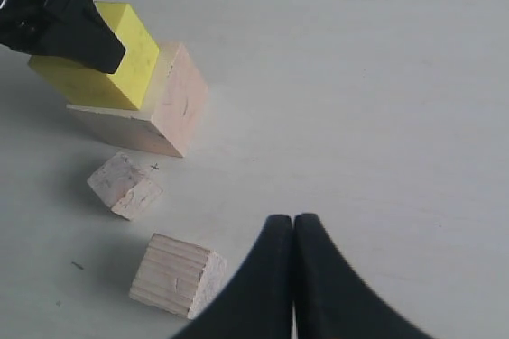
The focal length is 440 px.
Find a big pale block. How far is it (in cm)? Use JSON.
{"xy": [161, 128], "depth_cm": 37.6}
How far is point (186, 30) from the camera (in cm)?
49.6
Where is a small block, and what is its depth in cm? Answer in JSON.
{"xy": [177, 288], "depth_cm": 32.8}
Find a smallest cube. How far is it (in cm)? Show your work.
Pixel: (123, 186)
Edges: (103, 166), (144, 207)
Size in the image = √((144 − 103)² + (207 − 166)²) = 58 px
Actual size ≈ 5.2 cm
Depth = focal length × actual size / size in the image = 440 × 5.2 / 58 = 39.4 cm
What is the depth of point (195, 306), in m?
0.328
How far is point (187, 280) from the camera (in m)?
0.329
